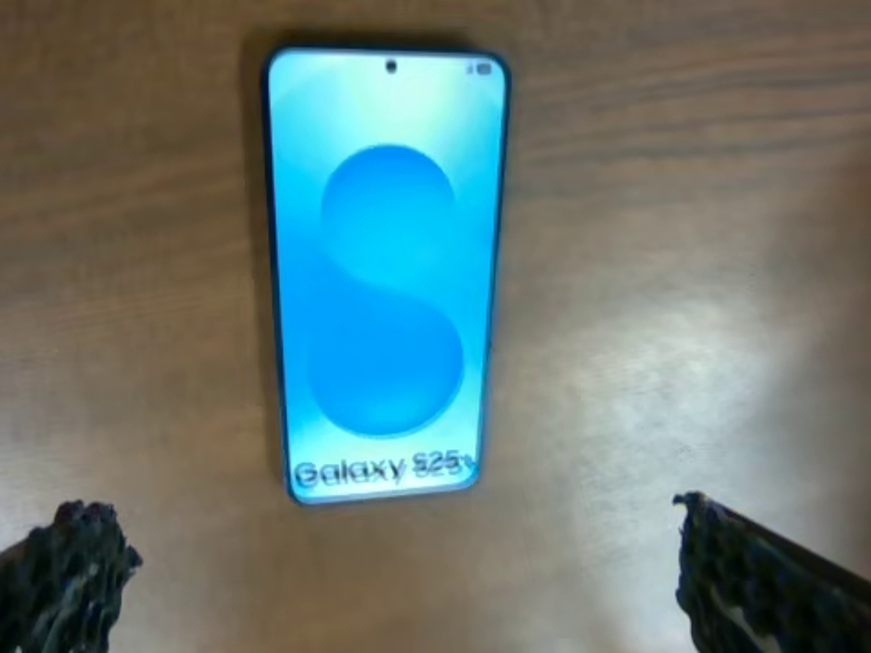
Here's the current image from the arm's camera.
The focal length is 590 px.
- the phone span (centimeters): 15
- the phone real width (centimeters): 7
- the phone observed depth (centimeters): 18
